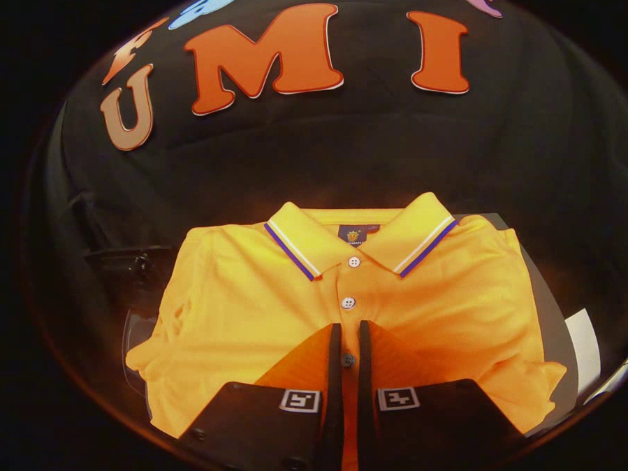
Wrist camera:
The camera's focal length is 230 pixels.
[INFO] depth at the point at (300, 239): 244 mm
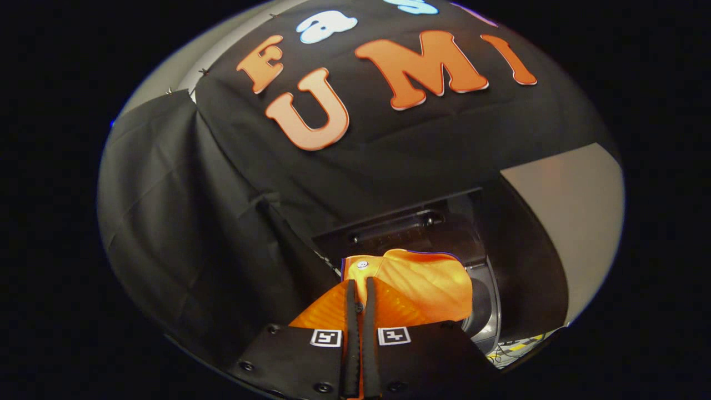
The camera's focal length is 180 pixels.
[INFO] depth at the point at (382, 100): 493 mm
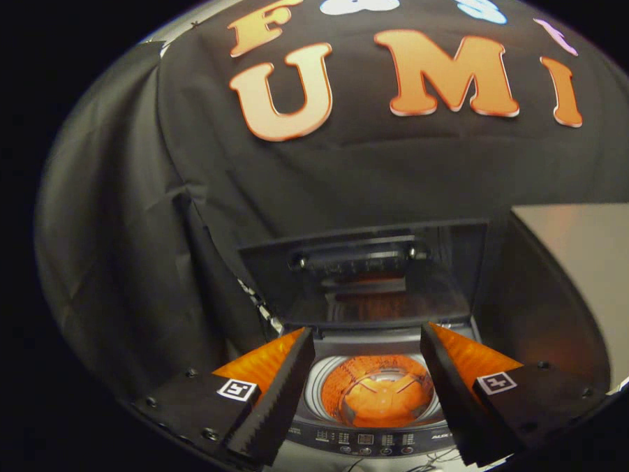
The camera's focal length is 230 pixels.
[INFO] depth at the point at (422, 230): 261 mm
